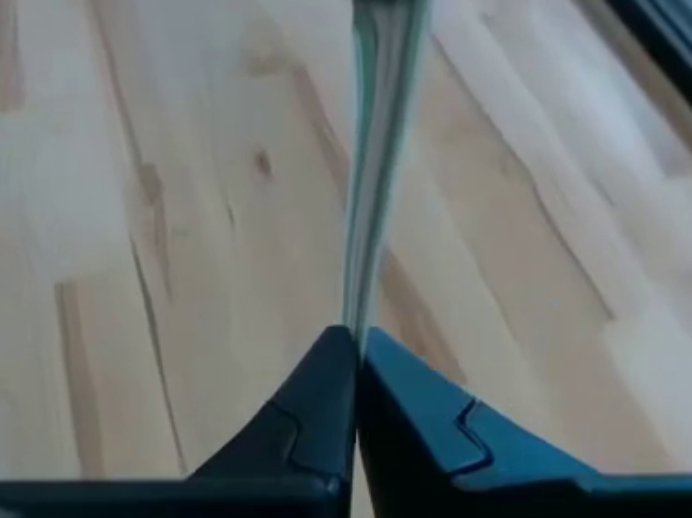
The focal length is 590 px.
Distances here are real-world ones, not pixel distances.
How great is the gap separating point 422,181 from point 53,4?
28.6cm

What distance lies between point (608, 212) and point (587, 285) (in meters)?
0.05

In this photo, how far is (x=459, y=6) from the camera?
1.406 ft

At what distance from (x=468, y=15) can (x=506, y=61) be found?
48mm

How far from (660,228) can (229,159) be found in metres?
0.25

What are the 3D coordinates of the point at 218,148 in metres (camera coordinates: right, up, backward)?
(-0.077, 0.066, -0.354)

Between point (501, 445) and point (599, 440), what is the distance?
25.6 cm

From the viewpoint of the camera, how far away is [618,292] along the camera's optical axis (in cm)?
32.9

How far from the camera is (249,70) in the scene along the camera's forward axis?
385 mm

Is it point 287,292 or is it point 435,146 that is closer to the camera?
point 287,292

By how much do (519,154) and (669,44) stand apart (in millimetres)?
137

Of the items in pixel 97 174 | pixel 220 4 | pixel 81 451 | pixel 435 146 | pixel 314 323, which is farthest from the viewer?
pixel 220 4

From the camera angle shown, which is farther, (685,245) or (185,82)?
(185,82)

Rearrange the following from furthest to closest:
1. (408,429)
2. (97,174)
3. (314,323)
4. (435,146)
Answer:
1. (435,146)
2. (97,174)
3. (314,323)
4. (408,429)

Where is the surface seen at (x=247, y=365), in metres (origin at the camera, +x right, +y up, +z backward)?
(-0.049, -0.053, -0.293)

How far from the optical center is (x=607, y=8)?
17.23 inches

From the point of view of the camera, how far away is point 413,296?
0.32 meters

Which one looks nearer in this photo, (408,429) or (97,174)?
(408,429)

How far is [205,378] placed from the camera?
0.946ft

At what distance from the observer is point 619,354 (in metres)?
0.31

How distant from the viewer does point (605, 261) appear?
13.28 inches

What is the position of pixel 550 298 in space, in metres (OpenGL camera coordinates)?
(0.108, -0.021, -0.324)

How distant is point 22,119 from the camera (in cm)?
35.3
